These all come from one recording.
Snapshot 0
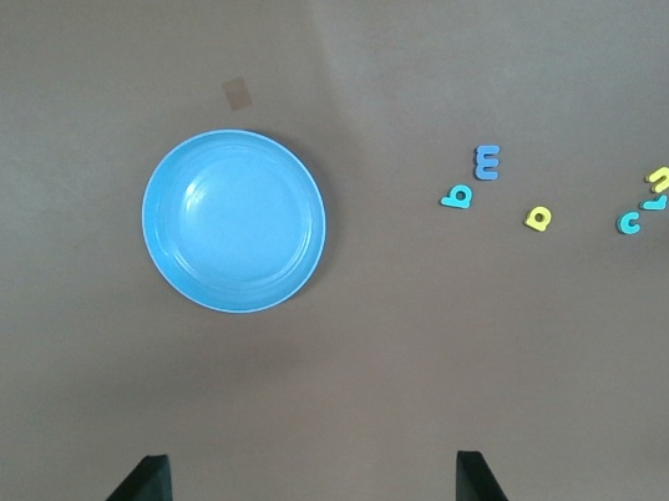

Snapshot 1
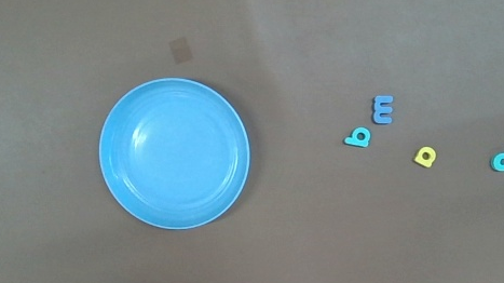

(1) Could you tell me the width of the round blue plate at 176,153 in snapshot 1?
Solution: My estimate is 0.197 meters.
